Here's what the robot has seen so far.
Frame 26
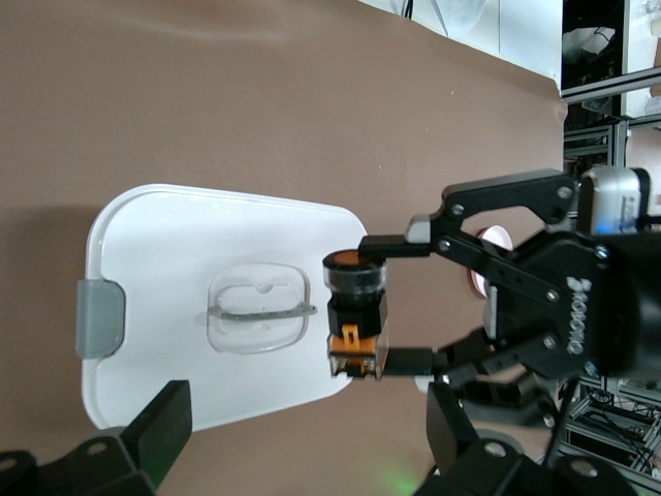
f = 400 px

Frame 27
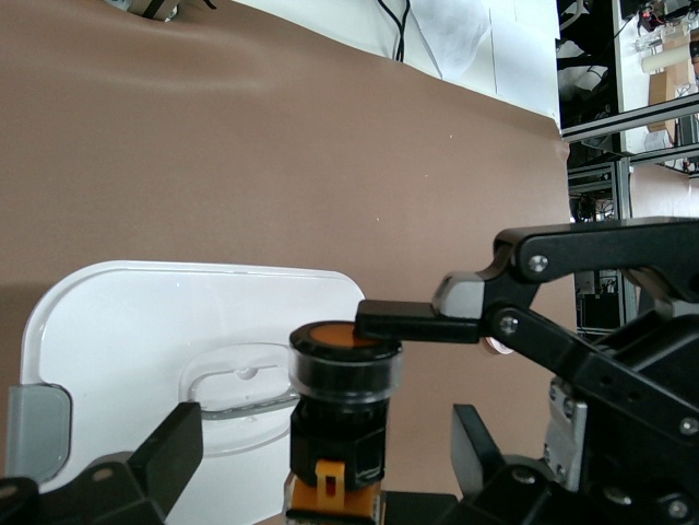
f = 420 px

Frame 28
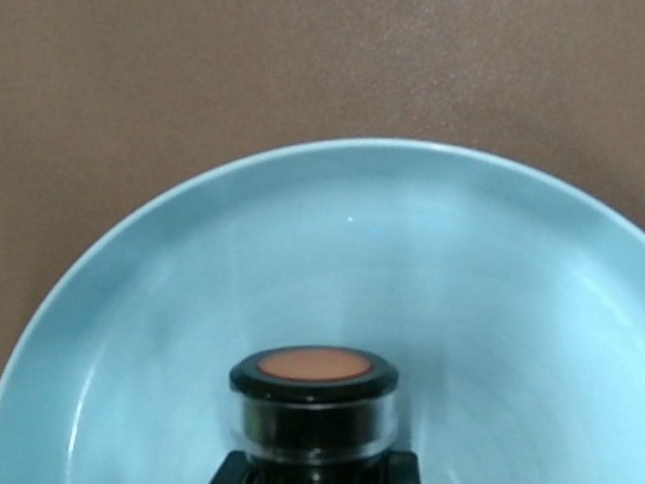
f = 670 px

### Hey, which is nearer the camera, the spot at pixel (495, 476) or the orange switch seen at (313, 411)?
Of the orange switch seen at (313, 411) and the spot at pixel (495, 476), the one nearer the lens is the orange switch seen at (313, 411).

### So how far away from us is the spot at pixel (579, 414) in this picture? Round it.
In camera coordinates, the spot at pixel (579, 414) has a depth of 0.16m.

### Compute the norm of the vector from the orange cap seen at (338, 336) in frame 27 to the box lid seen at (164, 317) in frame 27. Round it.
In the real scene, the orange cap seen at (338, 336) in frame 27 and the box lid seen at (164, 317) in frame 27 are separated by 0.24m, point to point.

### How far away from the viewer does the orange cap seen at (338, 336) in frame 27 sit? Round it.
The estimated depth of the orange cap seen at (338, 336) in frame 27 from the camera is 0.14m.

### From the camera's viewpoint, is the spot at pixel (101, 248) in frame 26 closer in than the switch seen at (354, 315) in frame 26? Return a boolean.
False

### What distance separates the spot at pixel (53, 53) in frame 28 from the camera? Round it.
The estimated depth of the spot at pixel (53, 53) in frame 28 from the camera is 0.17m.

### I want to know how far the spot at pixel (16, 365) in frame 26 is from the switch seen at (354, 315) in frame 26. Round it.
Taking depth into account, the spot at pixel (16, 365) in frame 26 and the switch seen at (354, 315) in frame 26 are 0.41m apart.

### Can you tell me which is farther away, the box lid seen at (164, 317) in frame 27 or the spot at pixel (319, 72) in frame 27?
From the camera's viewpoint, the farther of the box lid seen at (164, 317) in frame 27 and the spot at pixel (319, 72) in frame 27 is the spot at pixel (319, 72) in frame 27.

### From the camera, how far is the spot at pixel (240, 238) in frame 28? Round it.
The camera is separated from the spot at pixel (240, 238) in frame 28 by 0.16m.

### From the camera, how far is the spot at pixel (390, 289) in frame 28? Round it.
The spot at pixel (390, 289) in frame 28 has a depth from the camera of 0.16m.

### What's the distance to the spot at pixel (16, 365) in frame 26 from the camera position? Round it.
Relative to the camera, the spot at pixel (16, 365) in frame 26 sits at a depth of 0.42m.

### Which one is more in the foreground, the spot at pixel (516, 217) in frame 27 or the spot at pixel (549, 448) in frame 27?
Between the spot at pixel (516, 217) in frame 27 and the spot at pixel (549, 448) in frame 27, the lens is nearest to the spot at pixel (549, 448) in frame 27.

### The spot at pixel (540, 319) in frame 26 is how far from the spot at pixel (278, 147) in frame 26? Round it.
The distance from the spot at pixel (278, 147) in frame 26 to the spot at pixel (540, 319) in frame 26 is 0.48m.

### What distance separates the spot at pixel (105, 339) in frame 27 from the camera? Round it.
The spot at pixel (105, 339) in frame 27 lies at roughly 0.31m from the camera.

